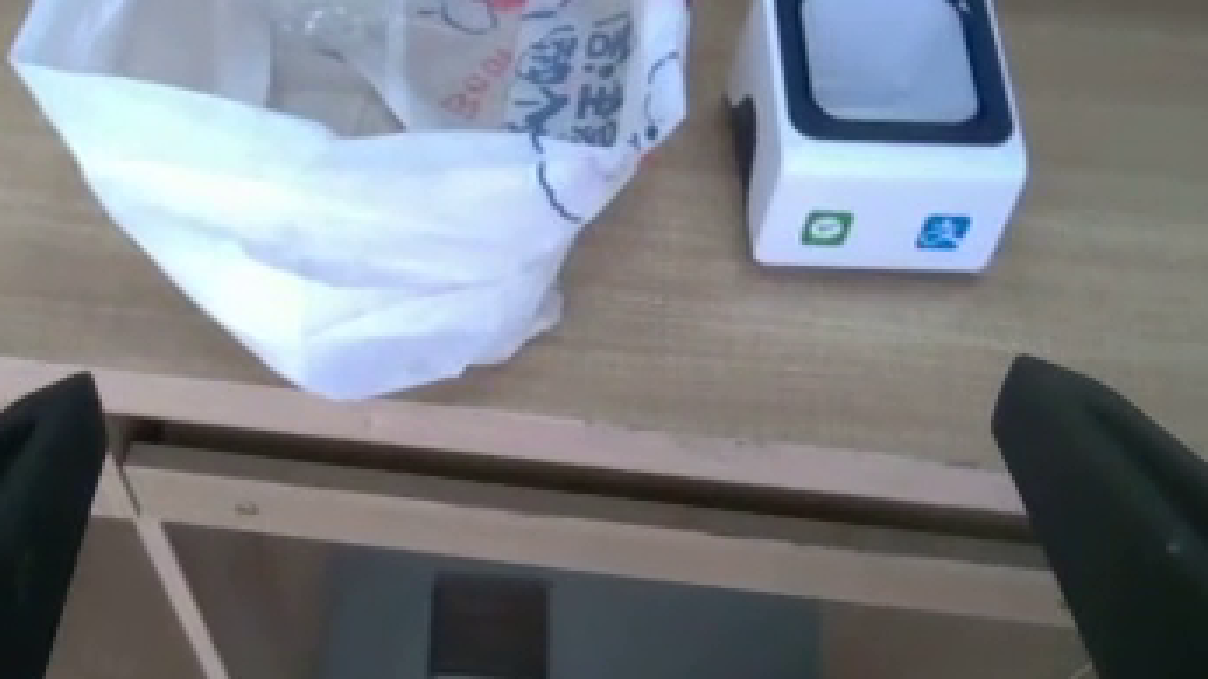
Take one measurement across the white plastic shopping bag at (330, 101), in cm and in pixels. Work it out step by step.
Real span ≈ 22.9 cm
Edge pixels: (36, 101), (684, 101)
Apparent span = 684 − 36 = 648 px
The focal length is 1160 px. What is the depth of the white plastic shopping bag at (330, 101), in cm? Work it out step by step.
Depth = focal length × real span ÷ apparent span = 1160 × 22.9 ÷ 648 = 41.0 cm
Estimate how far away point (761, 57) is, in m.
0.454
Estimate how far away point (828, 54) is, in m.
0.441
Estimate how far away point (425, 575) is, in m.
1.175
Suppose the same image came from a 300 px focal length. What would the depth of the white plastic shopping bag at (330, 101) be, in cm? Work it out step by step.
Depth = focal length × real span ÷ apparent span = 300 × 22.9 ÷ 648 = 10.6 cm
